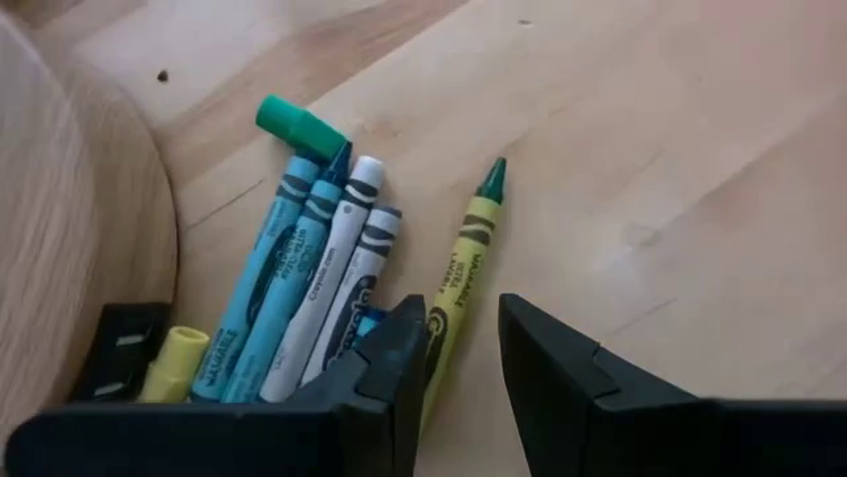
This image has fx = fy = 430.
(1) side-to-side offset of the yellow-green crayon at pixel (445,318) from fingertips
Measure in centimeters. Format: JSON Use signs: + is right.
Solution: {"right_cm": -0.5}
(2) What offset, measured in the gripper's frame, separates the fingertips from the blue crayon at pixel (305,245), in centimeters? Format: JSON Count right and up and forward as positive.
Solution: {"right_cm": -4.1, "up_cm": 1.7, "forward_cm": 0.7}
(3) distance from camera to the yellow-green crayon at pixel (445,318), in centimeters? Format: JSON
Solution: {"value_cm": 10.9}
